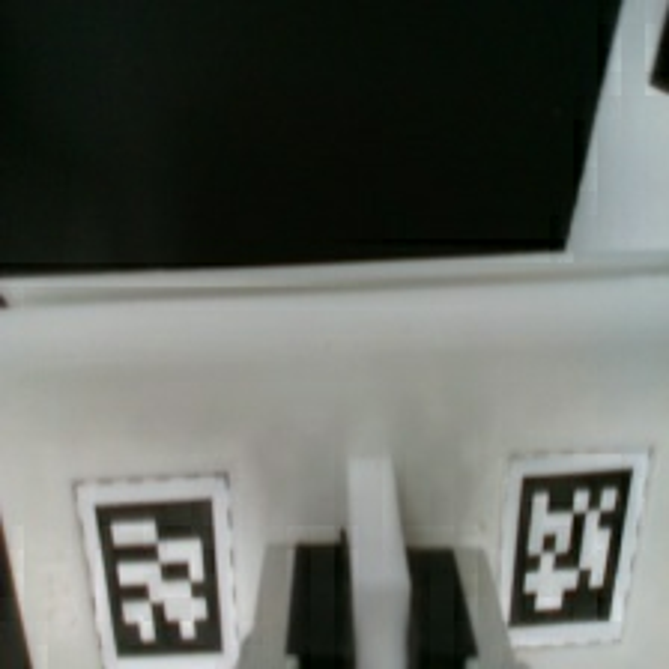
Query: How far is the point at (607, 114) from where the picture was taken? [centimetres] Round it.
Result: approximately 11 centimetres
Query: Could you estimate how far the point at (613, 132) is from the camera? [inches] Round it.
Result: approximately 5 inches
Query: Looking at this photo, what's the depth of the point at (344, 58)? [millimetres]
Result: approximately 105 millimetres
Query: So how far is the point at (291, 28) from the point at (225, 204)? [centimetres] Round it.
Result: approximately 3 centimetres
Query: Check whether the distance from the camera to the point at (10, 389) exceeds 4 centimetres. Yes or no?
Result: yes
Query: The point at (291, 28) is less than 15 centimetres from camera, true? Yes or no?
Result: yes
